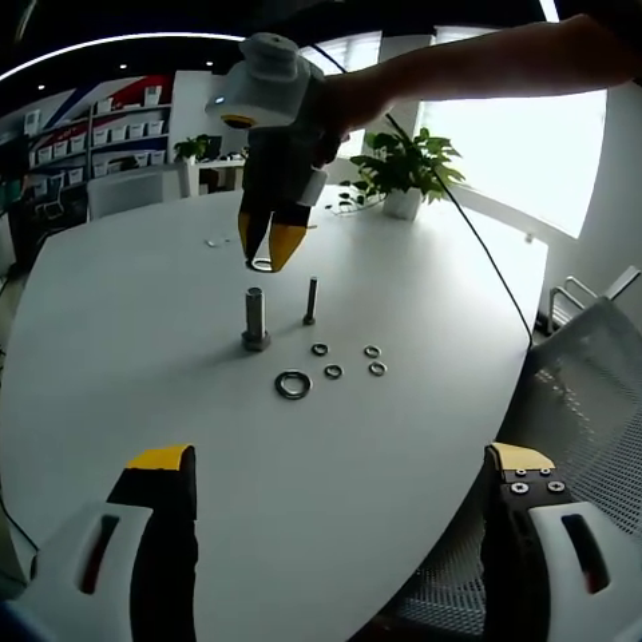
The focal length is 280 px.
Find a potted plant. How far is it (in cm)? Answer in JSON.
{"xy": [400, 173], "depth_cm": 85.2}
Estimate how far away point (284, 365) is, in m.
0.292
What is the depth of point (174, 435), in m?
0.202
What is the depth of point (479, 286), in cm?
56.0
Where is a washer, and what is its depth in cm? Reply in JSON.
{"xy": [284, 375], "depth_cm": 27.9}
